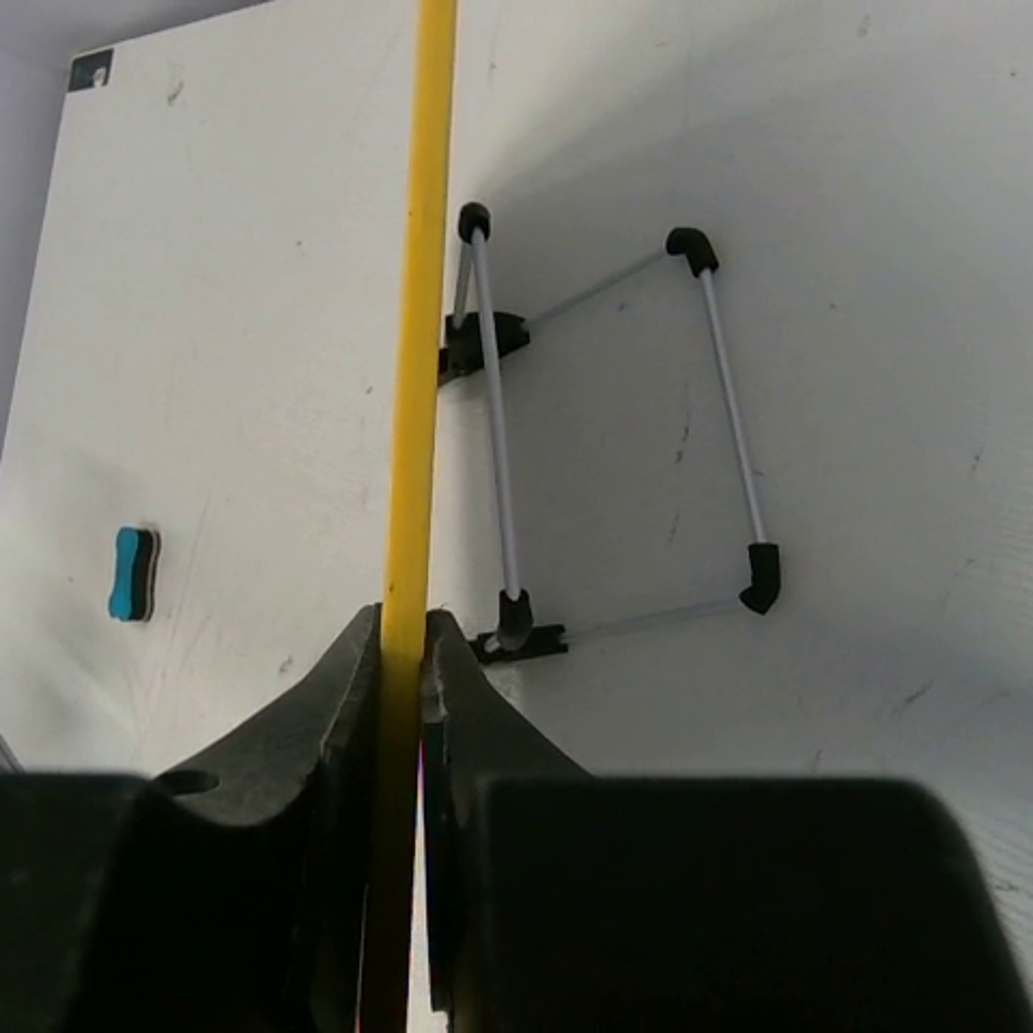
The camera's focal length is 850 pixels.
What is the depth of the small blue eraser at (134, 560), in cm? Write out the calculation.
Real size ≈ 7.3 cm
Edge pixels: (129, 621), (137, 527)
Size in the image = sqrt((137 - 129)^2 + (621 - 527)^2) = 94 px
Depth = focal length * real size / size in the image = 850 * 7.3 / 94 = 66.0 cm
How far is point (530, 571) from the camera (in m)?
0.397
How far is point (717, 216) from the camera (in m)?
0.342
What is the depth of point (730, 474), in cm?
33.1
